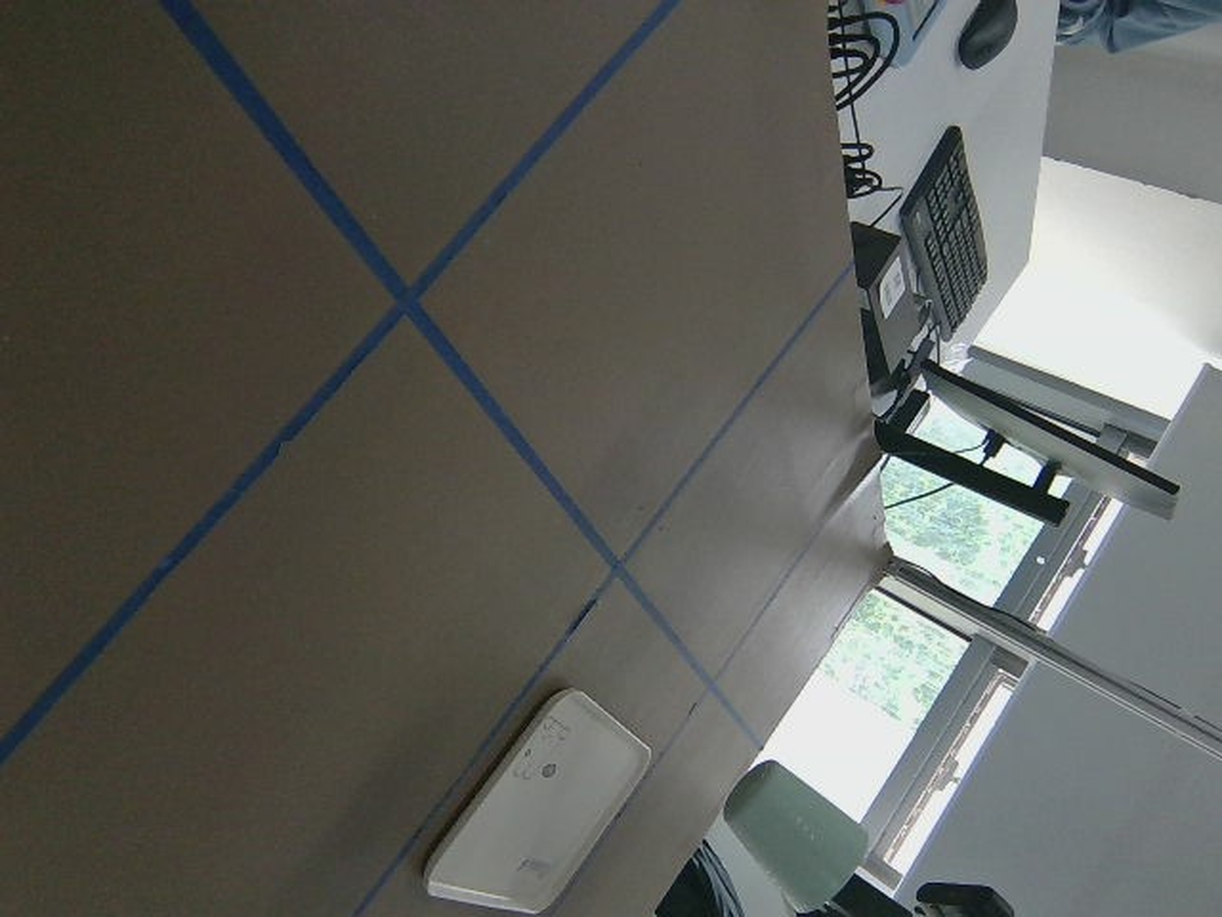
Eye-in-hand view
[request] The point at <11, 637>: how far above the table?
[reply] 0.0 inches
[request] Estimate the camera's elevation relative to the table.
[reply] 15.0 inches
